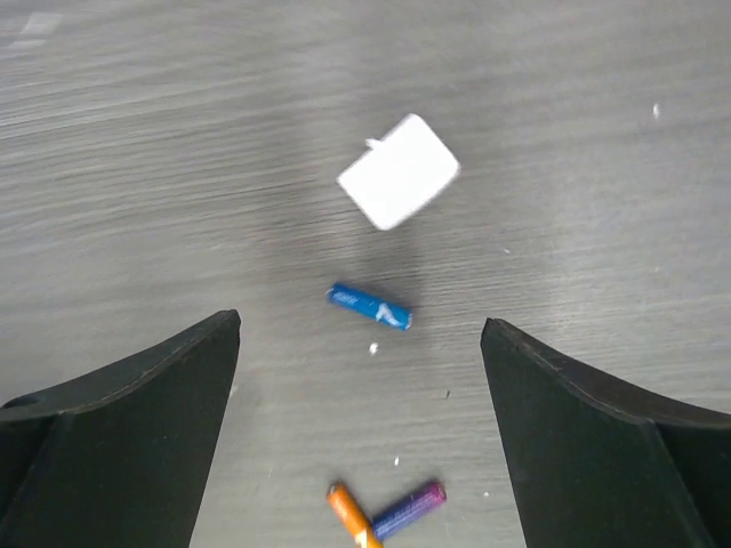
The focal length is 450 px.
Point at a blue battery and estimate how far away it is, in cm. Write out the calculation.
Position in the image: (369, 306)
Endpoints: (329, 289), (410, 321)
Apparent size = √((410 - 329)² + (321 - 289)²) = 87 px
True size ≈ 4.3 cm
Distance = focal length × true size / apparent size = 450 × 4.3 / 87 = 22.2 cm
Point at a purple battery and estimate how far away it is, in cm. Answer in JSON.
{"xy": [408, 509], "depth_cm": 22.9}
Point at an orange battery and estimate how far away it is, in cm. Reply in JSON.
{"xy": [352, 514], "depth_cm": 23.2}
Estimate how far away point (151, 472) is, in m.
0.092
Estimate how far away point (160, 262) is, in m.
0.235
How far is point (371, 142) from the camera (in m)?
0.217
